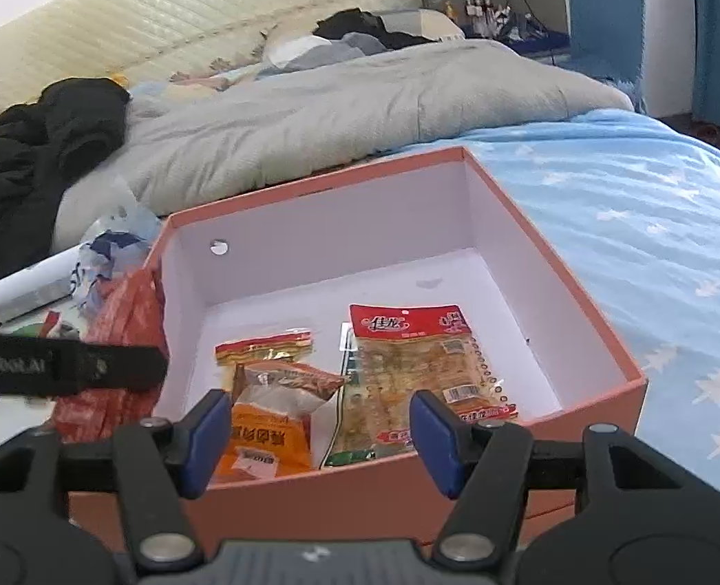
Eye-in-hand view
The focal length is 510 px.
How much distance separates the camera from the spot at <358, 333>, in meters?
0.42 meters
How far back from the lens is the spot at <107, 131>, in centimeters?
75 centimeters
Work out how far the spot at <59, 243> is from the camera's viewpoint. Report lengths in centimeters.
71 centimeters
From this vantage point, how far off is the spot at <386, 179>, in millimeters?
485 millimeters
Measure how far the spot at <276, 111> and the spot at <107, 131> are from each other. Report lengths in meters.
0.30 meters
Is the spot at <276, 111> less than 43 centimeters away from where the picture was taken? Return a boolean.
false
